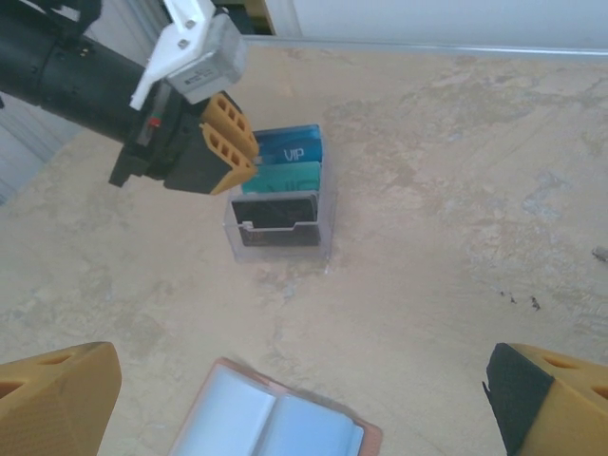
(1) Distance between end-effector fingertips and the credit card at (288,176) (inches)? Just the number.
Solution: 12.1
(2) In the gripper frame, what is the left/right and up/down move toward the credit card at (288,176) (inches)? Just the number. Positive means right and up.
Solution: -0.7, -2.2
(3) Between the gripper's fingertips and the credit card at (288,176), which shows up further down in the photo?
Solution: the gripper's fingertips
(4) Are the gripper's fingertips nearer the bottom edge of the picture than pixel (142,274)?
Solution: yes
